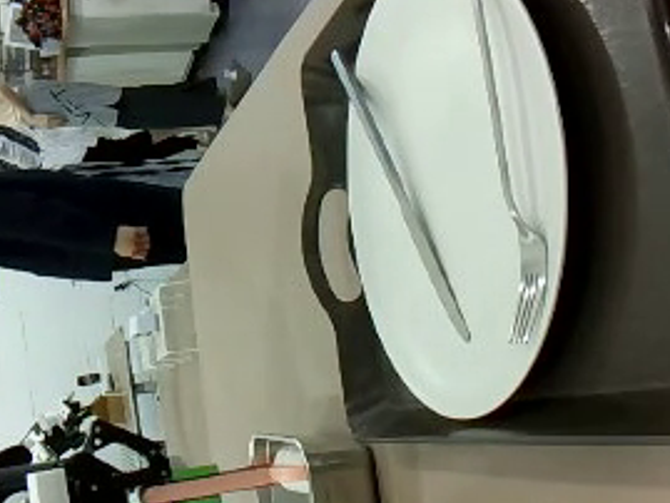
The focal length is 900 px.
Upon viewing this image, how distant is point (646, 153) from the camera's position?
14.16 inches

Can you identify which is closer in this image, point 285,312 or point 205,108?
point 285,312

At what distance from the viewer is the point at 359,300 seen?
654 millimetres

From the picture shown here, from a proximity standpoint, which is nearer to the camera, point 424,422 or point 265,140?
point 424,422

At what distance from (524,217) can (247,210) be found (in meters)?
0.592

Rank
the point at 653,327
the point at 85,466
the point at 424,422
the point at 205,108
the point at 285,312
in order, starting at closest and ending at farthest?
1. the point at 653,327
2. the point at 424,422
3. the point at 85,466
4. the point at 285,312
5. the point at 205,108

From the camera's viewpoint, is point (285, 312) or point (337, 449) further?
point (285, 312)

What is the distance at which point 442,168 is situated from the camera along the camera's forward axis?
0.511 meters

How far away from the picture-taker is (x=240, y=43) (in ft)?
13.623

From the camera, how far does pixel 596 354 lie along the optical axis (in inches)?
15.87

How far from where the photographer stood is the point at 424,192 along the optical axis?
531 mm

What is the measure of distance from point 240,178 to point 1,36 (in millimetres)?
3863

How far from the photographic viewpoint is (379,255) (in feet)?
1.915

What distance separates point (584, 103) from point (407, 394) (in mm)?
268

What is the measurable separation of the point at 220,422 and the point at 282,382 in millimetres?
329

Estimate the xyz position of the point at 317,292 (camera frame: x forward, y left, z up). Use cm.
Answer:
(72.7, 1.4, -3.3)

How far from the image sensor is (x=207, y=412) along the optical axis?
1.271 metres

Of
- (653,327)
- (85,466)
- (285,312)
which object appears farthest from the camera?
(285,312)

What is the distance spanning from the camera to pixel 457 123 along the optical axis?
486 mm

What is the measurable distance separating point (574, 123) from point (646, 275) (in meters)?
0.082

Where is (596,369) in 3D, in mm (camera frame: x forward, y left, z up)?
(403, -121, -54)

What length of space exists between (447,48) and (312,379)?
1.334ft

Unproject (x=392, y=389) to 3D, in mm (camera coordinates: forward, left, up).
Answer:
(618, -40, -95)
